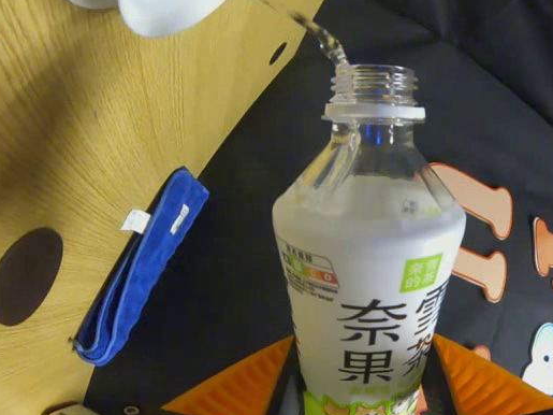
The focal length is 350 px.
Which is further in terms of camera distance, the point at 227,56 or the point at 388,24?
the point at 388,24

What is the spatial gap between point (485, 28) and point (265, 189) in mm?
826

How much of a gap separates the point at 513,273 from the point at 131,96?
0.768 m

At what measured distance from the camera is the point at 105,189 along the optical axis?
0.262 m

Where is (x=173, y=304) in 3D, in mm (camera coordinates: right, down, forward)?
(-159, 162, 482)

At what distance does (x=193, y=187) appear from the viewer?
0.458 meters

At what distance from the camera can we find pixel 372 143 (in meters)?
0.088

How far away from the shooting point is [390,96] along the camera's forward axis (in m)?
0.084

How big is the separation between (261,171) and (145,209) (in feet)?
0.803

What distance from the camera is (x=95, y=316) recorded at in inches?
13.55

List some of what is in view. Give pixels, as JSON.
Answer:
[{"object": "water bottle", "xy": [366, 296]}]

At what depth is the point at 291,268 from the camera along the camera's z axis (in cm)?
9.6

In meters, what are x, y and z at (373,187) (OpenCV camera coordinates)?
(0.024, -0.006, 0.083)

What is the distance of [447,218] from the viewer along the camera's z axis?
7.9cm

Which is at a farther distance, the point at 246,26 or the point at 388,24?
the point at 388,24

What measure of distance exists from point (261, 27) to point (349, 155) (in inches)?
16.09

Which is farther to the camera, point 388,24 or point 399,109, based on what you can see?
point 388,24

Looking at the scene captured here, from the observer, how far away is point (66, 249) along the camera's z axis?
0.768 feet
